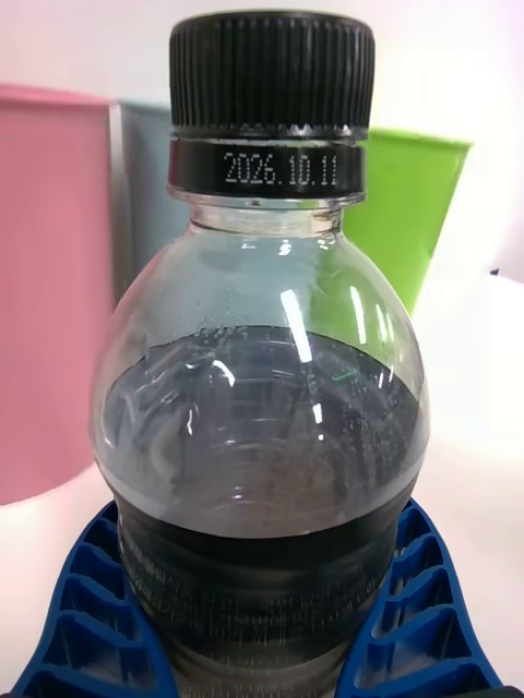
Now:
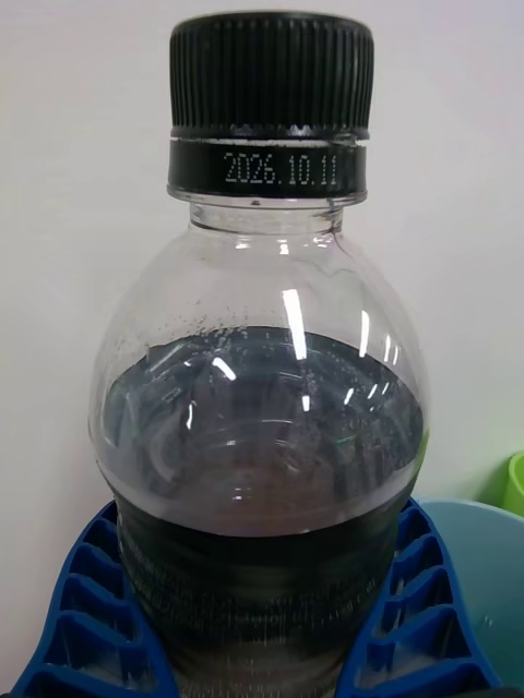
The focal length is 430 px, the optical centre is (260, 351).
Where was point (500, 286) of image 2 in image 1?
out of view
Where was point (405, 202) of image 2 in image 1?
out of view
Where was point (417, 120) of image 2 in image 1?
out of view
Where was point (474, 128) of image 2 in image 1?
out of view
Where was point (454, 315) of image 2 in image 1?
out of view
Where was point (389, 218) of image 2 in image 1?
out of view
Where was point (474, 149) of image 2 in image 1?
out of view
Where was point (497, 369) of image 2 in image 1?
out of view
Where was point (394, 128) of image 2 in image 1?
out of view
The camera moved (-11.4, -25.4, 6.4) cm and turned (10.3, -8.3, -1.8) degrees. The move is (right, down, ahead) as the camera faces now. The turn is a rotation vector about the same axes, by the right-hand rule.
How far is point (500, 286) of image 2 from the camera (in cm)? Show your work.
In image 1: out of view, so can't triangulate
Depth by eye ≈ 30.6 cm
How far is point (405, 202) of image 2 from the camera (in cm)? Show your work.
In image 1: out of view, so can't triangulate
Depth by eye ≈ 25.0 cm
